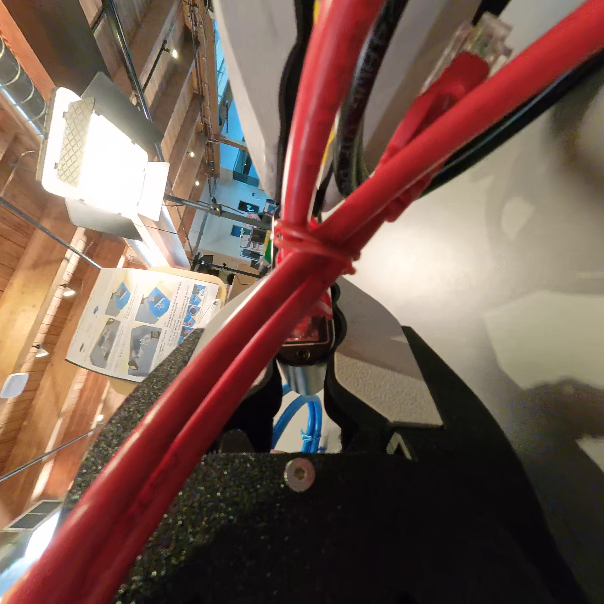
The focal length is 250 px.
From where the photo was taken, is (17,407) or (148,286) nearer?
(148,286)

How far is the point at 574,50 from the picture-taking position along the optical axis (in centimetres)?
3.6

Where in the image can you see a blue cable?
(316, 416)

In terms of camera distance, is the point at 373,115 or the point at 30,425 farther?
the point at 30,425

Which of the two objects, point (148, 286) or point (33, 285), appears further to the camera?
point (33, 285)

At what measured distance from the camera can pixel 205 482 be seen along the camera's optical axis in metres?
0.05

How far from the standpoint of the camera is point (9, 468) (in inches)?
132.34

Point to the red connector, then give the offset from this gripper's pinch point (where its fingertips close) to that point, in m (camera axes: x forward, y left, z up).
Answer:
(458,77), offset (-0.095, -0.031, 0.033)

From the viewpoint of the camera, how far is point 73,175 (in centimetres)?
50.9

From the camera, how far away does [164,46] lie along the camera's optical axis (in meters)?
4.58

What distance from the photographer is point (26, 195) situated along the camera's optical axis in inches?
108.80

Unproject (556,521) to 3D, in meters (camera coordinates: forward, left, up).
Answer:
(0.070, -0.070, -0.061)

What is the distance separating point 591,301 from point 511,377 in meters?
0.03

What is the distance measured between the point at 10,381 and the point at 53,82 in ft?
9.27

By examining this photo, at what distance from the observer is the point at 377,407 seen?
6.6cm

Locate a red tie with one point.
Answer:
[310,243]

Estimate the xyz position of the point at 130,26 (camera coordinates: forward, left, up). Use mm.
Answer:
(3703, 2508, 4020)

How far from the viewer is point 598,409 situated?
0.220 ft

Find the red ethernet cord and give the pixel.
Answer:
(202, 385)

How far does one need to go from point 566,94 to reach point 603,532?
13.7 centimetres

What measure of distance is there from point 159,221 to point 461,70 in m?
5.17
